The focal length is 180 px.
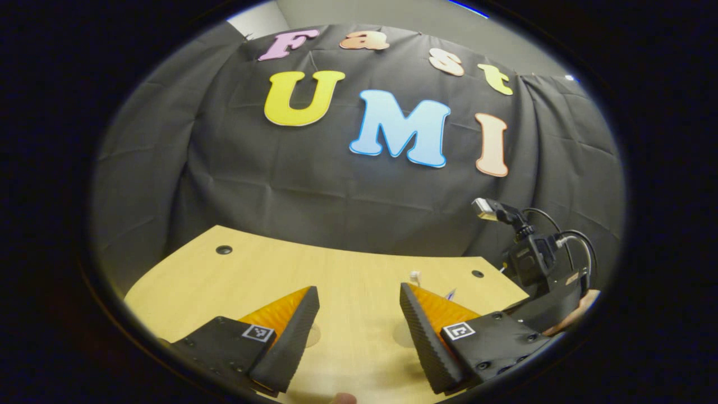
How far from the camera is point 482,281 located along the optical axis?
0.486 metres

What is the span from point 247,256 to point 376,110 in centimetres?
80.8

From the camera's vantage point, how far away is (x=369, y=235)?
0.803m

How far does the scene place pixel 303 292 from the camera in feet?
0.416

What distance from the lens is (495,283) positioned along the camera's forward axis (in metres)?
0.474

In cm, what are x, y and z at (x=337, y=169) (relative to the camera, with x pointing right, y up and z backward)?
(-10.4, 17.6, -72.8)

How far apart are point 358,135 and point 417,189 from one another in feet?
1.214

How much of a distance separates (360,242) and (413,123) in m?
0.655

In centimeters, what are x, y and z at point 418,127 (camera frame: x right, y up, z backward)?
(24.7, 39.6, -70.0)

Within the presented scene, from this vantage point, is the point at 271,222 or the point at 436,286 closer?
the point at 436,286

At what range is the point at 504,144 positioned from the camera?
2.287ft

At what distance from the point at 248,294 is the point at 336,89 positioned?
916mm

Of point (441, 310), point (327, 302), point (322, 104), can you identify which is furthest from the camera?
point (322, 104)

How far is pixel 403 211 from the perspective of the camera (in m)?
0.792

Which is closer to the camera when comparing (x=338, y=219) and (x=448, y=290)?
(x=448, y=290)

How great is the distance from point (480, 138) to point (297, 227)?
1009 mm

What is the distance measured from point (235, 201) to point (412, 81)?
1.075m

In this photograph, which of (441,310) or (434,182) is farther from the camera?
(434,182)

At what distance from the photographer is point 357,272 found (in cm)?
52.3

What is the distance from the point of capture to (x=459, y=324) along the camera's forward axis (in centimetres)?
6.6

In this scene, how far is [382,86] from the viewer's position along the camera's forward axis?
645 mm

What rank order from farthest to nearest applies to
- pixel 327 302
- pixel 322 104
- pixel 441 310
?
pixel 322 104
pixel 327 302
pixel 441 310

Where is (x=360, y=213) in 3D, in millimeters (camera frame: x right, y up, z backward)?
(-6, -35, -777)
